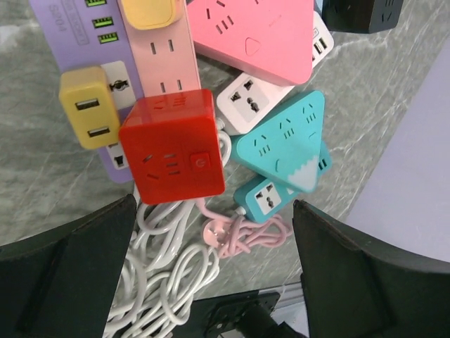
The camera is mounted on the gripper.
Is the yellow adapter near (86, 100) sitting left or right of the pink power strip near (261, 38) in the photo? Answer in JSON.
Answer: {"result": "left"}
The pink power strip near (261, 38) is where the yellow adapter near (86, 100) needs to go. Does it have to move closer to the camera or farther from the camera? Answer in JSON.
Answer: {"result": "farther"}
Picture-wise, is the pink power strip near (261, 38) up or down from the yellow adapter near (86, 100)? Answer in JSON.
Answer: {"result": "up"}
